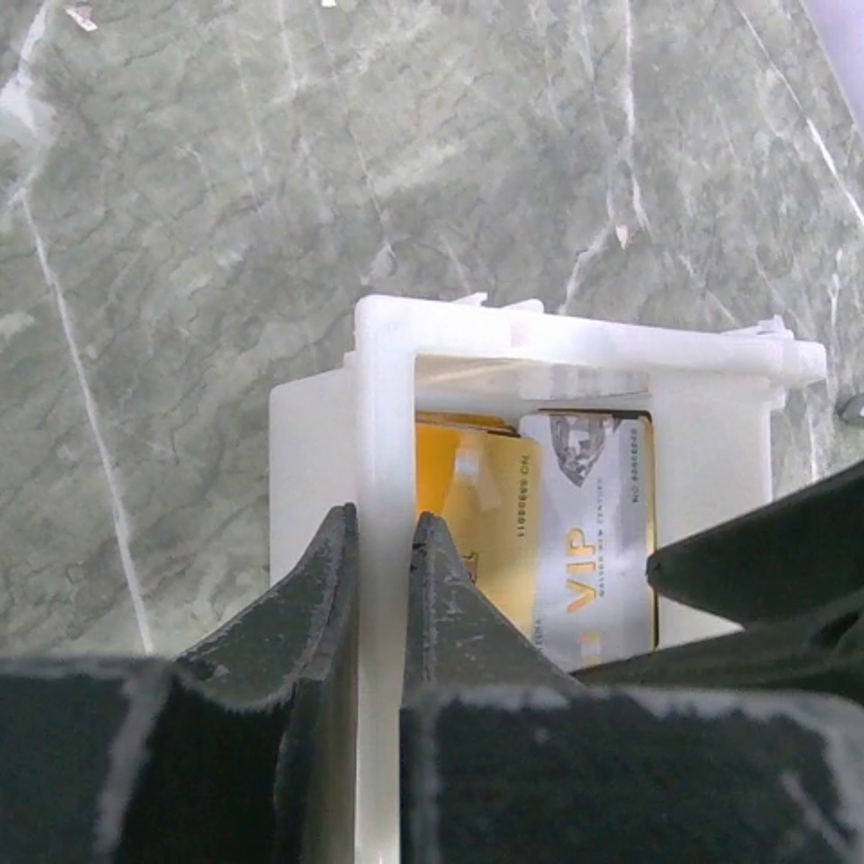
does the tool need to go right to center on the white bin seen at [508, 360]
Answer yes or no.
Yes.
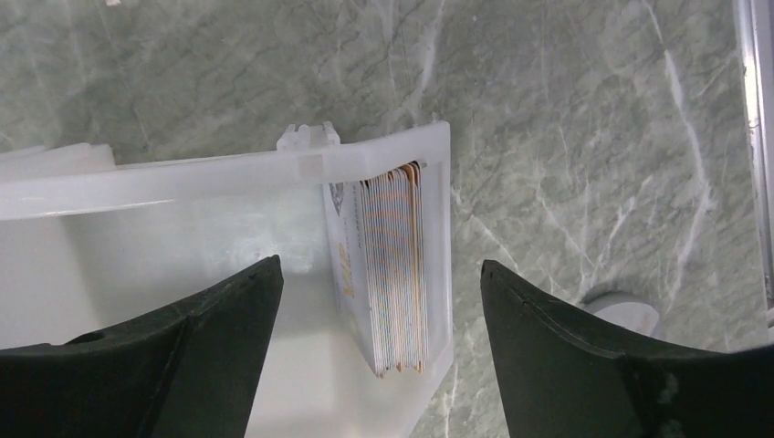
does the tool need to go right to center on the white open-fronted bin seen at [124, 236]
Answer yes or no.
No.
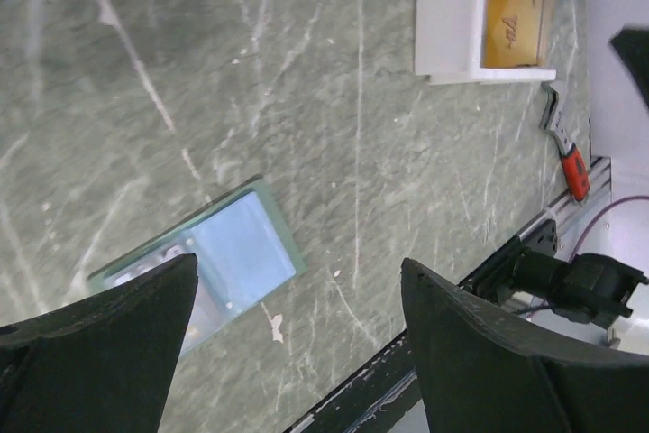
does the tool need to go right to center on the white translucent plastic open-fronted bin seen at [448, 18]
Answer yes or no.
Yes.
